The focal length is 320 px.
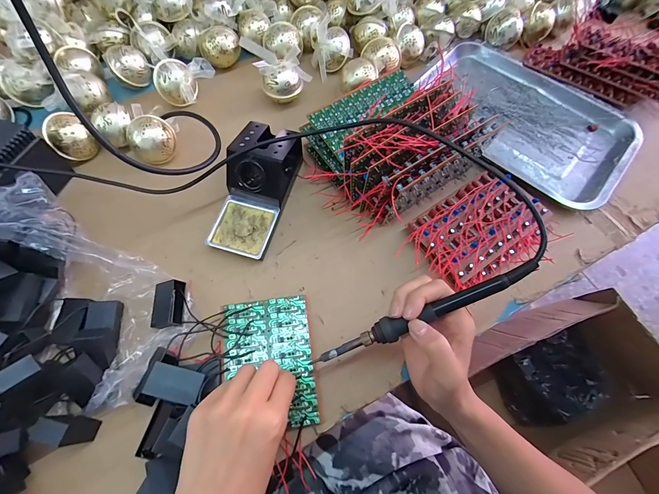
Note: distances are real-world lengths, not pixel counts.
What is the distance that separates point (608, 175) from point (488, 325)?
274mm

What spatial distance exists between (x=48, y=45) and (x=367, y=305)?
570 millimetres

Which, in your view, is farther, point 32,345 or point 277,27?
point 277,27

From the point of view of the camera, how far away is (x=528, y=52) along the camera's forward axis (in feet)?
1.70

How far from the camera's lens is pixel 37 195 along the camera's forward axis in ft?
1.08

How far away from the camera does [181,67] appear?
44.8cm

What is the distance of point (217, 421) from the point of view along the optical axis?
0.23m

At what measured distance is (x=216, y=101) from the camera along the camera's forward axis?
474mm

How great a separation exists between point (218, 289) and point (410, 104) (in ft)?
1.00

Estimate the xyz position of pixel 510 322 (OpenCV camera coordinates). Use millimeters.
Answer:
(467, 196, 849)

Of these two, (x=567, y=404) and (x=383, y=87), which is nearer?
(x=383, y=87)

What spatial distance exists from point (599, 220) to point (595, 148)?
0.12 meters

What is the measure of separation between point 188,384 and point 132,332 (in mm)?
106

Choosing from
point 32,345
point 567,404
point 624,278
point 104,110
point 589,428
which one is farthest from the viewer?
point 624,278

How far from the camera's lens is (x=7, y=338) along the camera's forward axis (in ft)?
1.01

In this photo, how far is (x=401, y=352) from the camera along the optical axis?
0.34 meters

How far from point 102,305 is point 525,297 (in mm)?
473

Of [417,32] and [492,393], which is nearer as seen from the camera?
[417,32]

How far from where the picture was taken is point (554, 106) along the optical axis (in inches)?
19.50

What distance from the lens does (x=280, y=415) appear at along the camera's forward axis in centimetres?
24.0

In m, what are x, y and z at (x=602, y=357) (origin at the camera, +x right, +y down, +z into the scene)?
(0.711, 0.289, 0.867)

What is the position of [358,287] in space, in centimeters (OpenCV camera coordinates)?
(3.4, 4.9, 38.4)

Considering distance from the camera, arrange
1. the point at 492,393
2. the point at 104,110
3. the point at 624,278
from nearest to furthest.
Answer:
the point at 104,110
the point at 492,393
the point at 624,278
